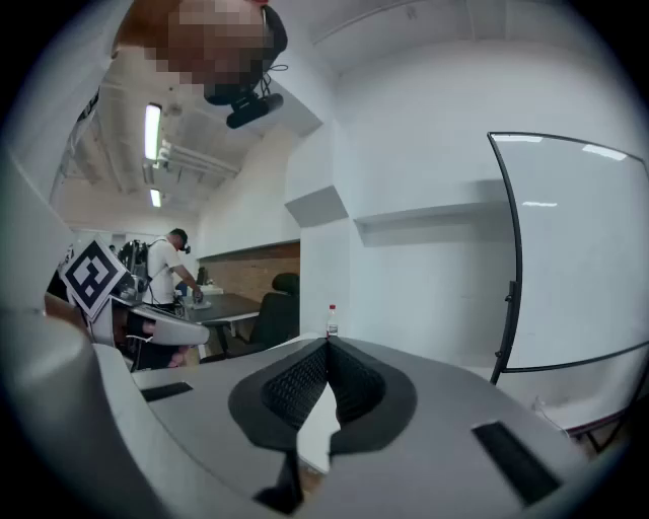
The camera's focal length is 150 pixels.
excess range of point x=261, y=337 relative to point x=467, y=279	479 mm
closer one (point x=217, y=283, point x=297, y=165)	point x=297, y=165
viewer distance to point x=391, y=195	739 mm
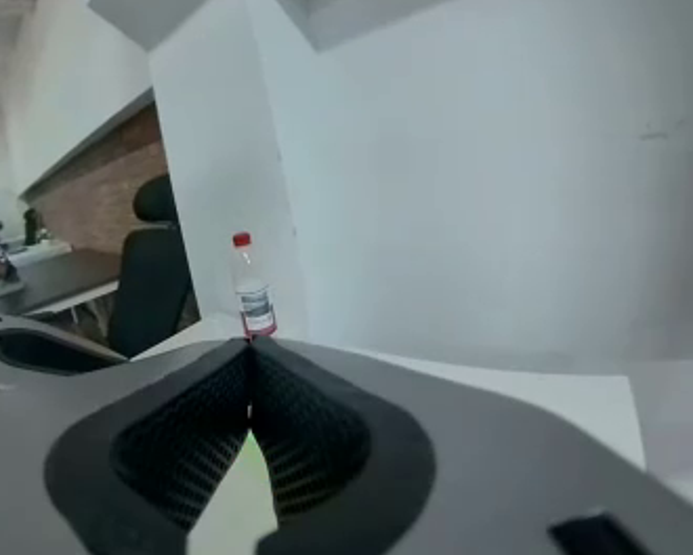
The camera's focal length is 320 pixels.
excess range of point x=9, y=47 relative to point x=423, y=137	954 mm
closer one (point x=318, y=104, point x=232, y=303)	point x=318, y=104
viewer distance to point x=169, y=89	575 mm
